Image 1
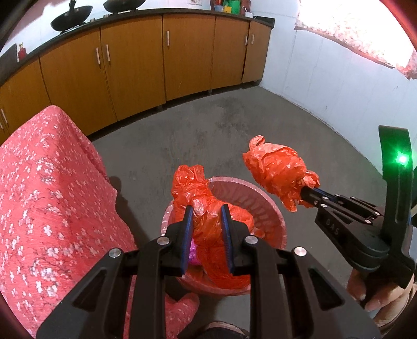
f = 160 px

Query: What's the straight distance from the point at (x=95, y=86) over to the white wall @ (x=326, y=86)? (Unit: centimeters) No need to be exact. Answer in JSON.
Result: {"estimate_cm": 178}
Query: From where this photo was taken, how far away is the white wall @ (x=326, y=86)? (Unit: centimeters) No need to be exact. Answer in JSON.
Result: {"estimate_cm": 102}
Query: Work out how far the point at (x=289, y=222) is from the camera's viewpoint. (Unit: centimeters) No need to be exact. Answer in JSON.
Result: {"estimate_cm": 61}
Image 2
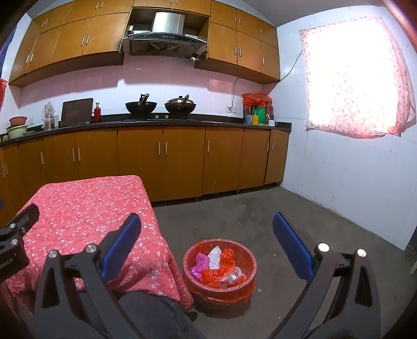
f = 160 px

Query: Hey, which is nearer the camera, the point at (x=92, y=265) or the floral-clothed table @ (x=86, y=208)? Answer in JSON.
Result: {"estimate": "point at (x=92, y=265)"}
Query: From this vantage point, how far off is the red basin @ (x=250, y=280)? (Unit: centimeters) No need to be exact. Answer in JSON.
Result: {"estimate_cm": 44}
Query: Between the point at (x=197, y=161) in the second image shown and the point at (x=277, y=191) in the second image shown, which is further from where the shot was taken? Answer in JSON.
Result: {"estimate": "point at (x=277, y=191) in the second image shown"}
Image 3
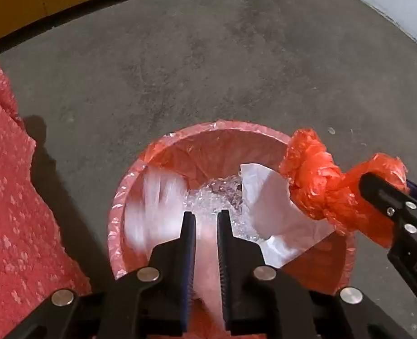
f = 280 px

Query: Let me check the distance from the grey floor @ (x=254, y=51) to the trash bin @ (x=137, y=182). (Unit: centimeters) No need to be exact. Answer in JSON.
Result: {"estimate_cm": 70}
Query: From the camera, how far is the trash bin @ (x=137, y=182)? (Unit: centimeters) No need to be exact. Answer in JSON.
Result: {"estimate_cm": 30}
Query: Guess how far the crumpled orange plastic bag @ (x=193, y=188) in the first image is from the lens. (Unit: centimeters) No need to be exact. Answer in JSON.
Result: {"estimate_cm": 13}
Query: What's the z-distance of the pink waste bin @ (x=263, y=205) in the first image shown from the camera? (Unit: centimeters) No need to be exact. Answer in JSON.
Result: {"estimate_cm": 38}
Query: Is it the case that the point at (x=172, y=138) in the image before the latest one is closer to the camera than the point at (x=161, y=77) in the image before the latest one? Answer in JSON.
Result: {"estimate": true}
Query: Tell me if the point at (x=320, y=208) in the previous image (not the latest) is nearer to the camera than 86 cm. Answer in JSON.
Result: {"estimate": false}
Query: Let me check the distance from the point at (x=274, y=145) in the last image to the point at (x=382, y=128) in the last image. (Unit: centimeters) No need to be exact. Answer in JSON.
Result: {"estimate_cm": 61}
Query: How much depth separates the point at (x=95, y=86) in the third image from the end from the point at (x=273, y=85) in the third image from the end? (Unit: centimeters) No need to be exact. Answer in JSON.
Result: {"estimate_cm": 81}
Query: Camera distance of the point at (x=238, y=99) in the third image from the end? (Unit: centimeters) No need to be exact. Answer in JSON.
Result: {"estimate_cm": 129}
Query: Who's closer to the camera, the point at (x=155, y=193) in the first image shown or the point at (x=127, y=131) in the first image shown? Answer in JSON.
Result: {"estimate": "point at (x=155, y=193) in the first image shown"}
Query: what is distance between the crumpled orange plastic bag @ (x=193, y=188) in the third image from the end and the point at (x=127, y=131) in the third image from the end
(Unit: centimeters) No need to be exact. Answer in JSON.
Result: {"estimate_cm": 100}
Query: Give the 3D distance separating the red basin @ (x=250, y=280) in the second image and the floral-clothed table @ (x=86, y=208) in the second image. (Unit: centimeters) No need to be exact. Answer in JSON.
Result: {"estimate_cm": 59}
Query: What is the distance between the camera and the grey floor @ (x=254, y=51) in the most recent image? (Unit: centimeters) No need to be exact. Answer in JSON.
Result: {"estimate_cm": 84}
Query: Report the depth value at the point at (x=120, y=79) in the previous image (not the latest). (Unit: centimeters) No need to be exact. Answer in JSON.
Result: {"estimate_cm": 139}
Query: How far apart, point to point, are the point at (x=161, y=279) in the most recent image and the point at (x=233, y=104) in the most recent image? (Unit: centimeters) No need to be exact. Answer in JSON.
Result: {"estimate_cm": 68}
